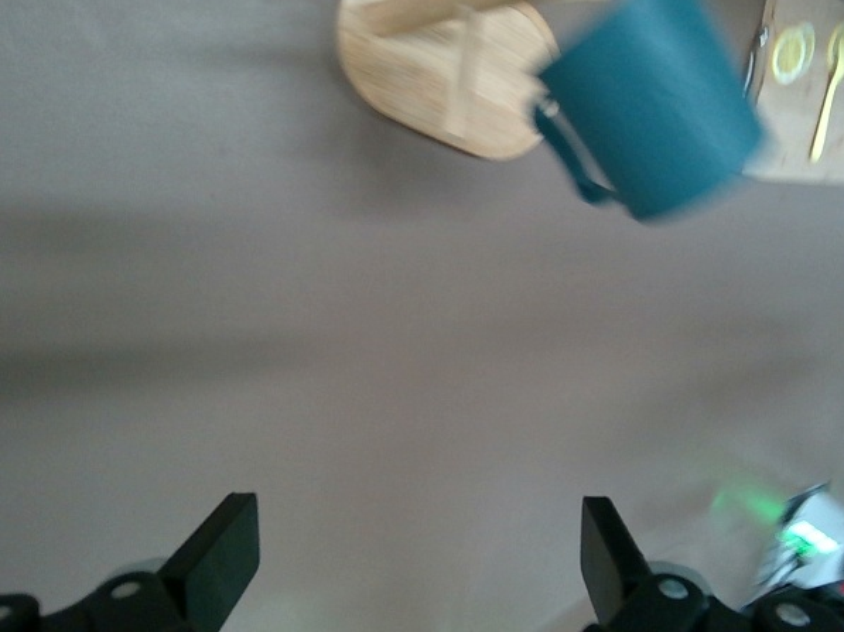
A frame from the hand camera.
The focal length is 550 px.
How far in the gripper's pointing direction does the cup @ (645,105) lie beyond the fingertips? 87 millimetres more.
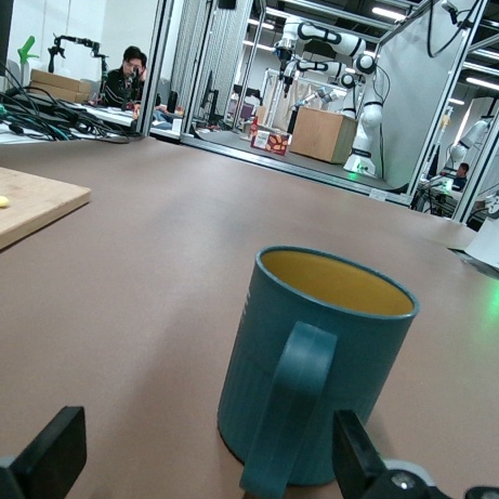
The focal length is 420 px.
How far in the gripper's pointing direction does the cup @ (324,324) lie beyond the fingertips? 8 millimetres more.
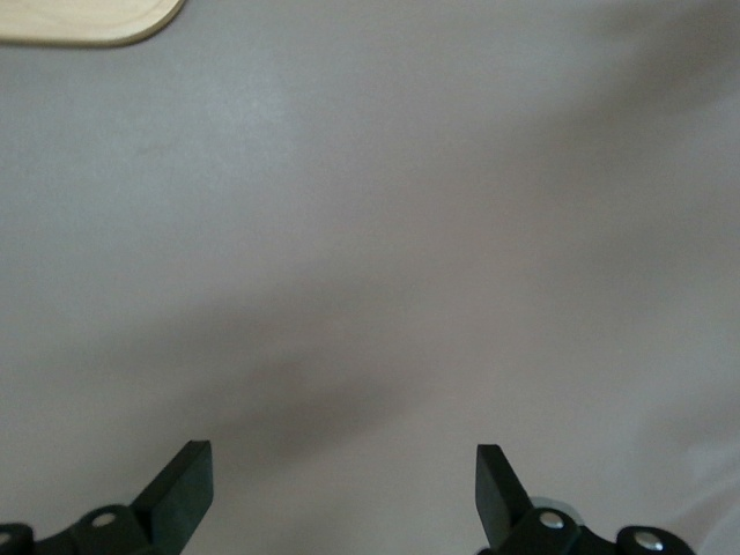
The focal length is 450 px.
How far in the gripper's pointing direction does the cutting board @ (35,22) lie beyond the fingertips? 130 millimetres more.
